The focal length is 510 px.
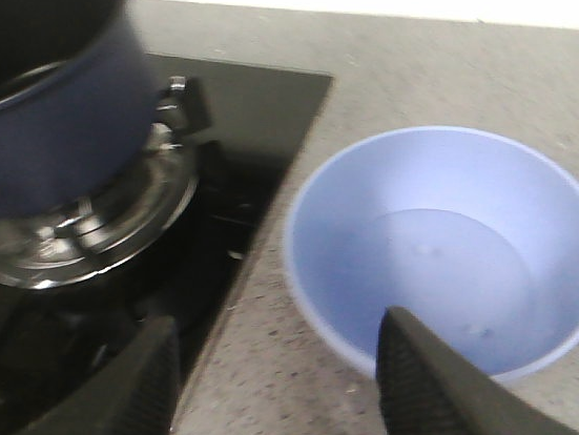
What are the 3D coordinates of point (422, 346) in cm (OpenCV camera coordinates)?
(2.4, 2.3, 9.5)

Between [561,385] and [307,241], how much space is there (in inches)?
5.85

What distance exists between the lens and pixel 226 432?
10.92 inches

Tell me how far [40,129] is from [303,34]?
30.8 cm

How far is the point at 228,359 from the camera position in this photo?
0.990 feet

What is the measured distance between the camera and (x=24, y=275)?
34.0cm

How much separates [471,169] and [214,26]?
0.337 meters

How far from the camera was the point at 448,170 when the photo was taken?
0.311 metres

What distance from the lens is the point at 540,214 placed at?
275 mm

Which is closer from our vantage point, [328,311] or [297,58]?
[328,311]

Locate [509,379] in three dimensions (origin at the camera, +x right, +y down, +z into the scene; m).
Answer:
(0.085, 0.063, 0.204)

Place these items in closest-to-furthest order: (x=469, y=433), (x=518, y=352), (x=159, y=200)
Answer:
(x=469, y=433) < (x=518, y=352) < (x=159, y=200)

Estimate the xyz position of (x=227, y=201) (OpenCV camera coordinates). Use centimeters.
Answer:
(-4.5, -1.2, 37.4)

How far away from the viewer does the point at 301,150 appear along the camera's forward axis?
1.306 feet

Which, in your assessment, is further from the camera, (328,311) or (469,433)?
(328,311)

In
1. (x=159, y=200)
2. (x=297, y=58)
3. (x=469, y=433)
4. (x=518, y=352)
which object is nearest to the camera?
(x=469, y=433)

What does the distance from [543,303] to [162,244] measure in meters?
0.237

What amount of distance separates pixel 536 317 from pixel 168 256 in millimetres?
225

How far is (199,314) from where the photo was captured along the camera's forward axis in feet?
1.047

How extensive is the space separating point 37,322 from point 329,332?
0.208 metres

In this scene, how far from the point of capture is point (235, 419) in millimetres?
280

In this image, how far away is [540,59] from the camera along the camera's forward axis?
1.397 feet
